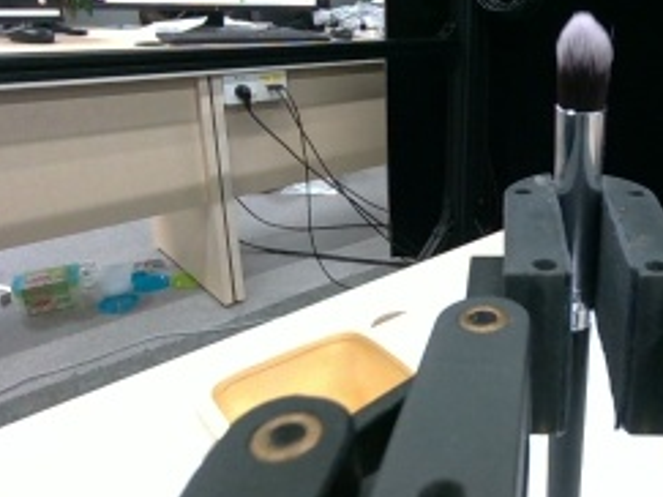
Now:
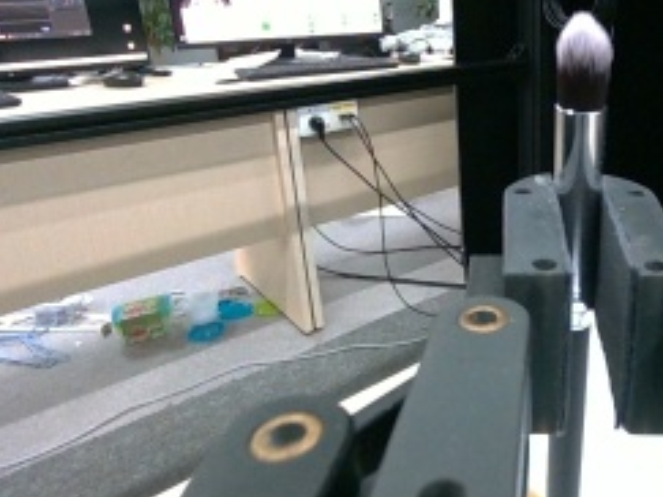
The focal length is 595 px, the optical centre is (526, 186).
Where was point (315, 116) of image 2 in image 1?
[241, 84]
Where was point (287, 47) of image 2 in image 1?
[215, 15]
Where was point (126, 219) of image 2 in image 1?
[32, 180]
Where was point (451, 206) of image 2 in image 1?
[379, 184]
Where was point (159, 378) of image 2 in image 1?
[64, 348]
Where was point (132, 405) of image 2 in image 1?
[32, 375]
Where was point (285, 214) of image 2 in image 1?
[206, 183]
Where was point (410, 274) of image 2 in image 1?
[337, 250]
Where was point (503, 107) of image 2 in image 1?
[433, 85]
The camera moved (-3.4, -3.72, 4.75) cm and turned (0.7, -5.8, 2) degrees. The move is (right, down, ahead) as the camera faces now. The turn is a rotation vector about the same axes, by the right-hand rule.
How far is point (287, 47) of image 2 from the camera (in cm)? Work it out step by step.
Same point in image 1: (215, 15)
Lens distortion: small
Without the rotation = (215, 15) rotated by (-0.7, 5.8, -2) degrees = (284, 40)
Parallax in y = 40 - 47 = -7 px, too small to triangulate
Depth by eye: about 177.4 cm
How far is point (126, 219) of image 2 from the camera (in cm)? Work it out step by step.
Same point in image 1: (32, 180)
Lens distortion: small
Without the rotation = (32, 180) rotated by (-0.7, 5.8, -2) degrees = (126, 202)
Parallax in y = 202 - 219 = -17 px
Pixels from centre = 202 - 186 = 16 px
Depth = (focal length * move down - pixels from centre * move ahead) / parallax = (595 * (-3.72) - 16 * 4.75) / (-17) = (-2213.4 - 76) / (-17) = -2289.4 / (-17) = 134.7 cm
